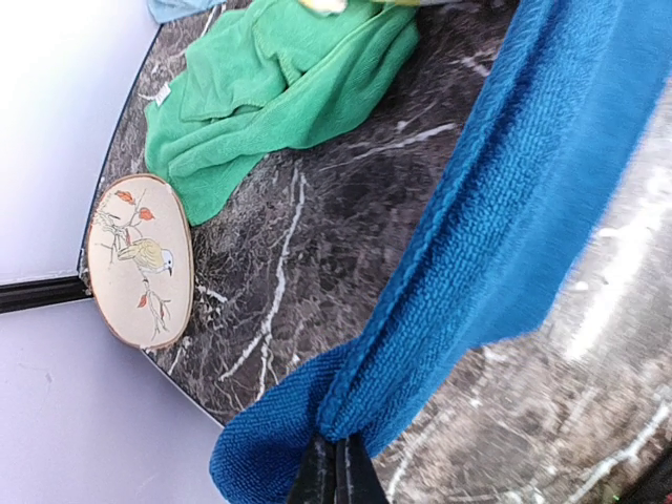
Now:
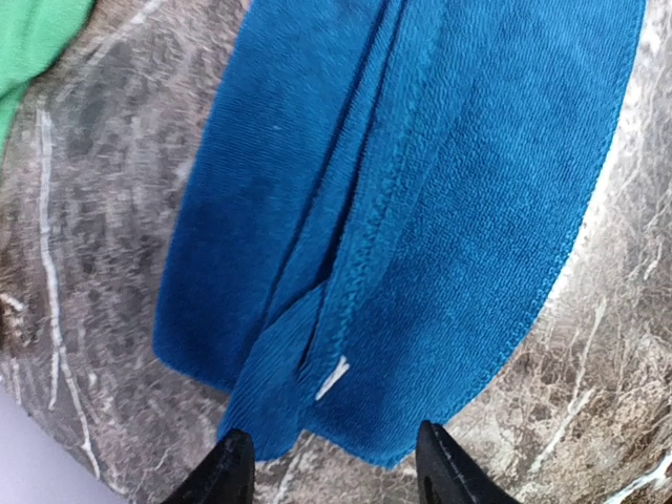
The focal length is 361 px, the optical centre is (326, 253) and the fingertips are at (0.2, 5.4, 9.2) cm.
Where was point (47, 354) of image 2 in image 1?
[246, 338]
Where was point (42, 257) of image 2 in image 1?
[277, 271]
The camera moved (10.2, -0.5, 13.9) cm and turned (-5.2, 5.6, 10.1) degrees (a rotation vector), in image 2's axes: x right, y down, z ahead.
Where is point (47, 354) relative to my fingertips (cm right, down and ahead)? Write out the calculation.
In image 1: (246, 338)
Lens distortion: too large to triangulate
Depth by eye: about 19.8 cm
Right of the camera: about -20.1 cm
Down from the camera: about 7.3 cm
From the fingertips = (right, down, depth) - fingertips = (-20.1, 7.3, 19.8) - (0.2, 5.4, 9.2) = (-20.3, 1.9, 10.6) cm
Between the fingers? no
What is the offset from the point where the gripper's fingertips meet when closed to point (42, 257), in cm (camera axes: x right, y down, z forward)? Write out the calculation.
In image 1: (277, 271)
Lens distortion: too large to triangulate
Depth by eye: about 17.7 cm
Right of the camera: about -17.8 cm
Down from the camera: about 0.3 cm
From the fingertips = (right, down, depth) - fingertips = (-17.8, 0.3, 17.7) - (0.2, 5.4, 9.2) = (-18.0, -5.1, 8.5) cm
Between the fingers? no
